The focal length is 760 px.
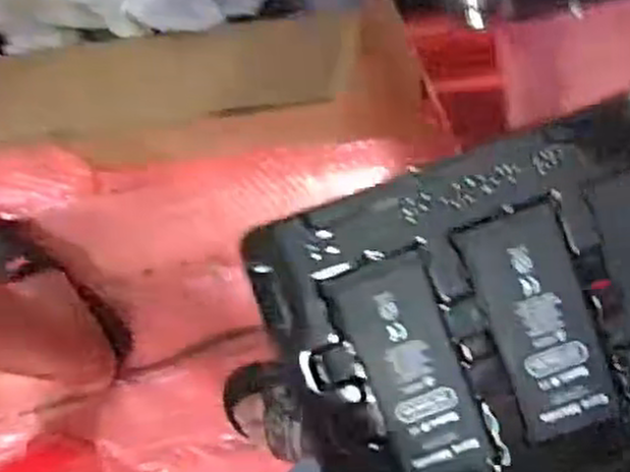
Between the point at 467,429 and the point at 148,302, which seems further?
the point at 148,302

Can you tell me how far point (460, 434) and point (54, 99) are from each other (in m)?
0.524

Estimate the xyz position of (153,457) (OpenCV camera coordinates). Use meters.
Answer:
(-0.187, 0.269, 0.991)

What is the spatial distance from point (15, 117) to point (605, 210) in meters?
0.544

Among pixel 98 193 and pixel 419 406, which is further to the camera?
pixel 98 193

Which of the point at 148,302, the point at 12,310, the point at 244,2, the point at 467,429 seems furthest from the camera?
the point at 148,302

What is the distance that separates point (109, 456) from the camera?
3.188ft

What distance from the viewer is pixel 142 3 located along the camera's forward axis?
2.126ft

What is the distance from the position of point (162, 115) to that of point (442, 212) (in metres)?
0.501

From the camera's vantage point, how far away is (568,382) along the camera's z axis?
1.051 feet

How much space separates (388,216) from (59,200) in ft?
2.229

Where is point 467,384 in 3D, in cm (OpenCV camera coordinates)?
(6.6, 6.5, 33.4)

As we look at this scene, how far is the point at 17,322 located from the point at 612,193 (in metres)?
0.754

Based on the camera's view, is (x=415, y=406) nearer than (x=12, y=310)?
Yes

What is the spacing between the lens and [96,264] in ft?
3.239

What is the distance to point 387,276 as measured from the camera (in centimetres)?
34.3

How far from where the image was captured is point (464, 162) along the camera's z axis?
33.7cm

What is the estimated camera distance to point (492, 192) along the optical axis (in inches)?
13.07

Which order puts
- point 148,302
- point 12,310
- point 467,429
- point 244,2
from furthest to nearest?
point 148,302, point 12,310, point 244,2, point 467,429

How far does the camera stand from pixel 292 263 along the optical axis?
1.158 feet

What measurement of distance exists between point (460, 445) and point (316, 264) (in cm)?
10.2

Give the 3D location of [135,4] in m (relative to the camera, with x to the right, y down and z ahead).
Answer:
(-0.122, -0.168, 0.648)

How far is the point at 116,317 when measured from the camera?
100.6 cm
